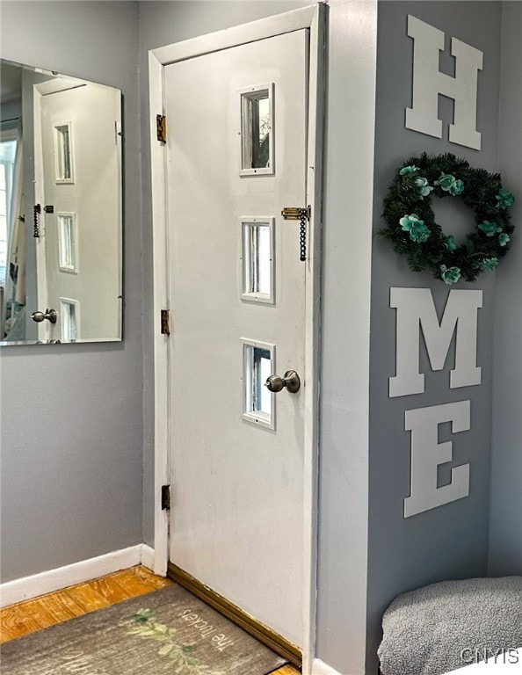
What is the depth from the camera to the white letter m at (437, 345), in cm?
189.0
